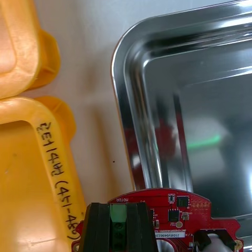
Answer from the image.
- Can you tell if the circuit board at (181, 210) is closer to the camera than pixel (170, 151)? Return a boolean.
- True
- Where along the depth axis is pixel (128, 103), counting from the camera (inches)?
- It's about 6.4 inches away.
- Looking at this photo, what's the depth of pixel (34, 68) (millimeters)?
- Its depth is about 119 millimeters.
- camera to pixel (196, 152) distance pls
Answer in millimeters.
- The depth is 206 millimeters.
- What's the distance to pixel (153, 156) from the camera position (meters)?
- Pixel (153, 156) sits about 0.205 meters away.
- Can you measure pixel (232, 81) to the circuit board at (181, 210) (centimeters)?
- ~13.1 centimeters
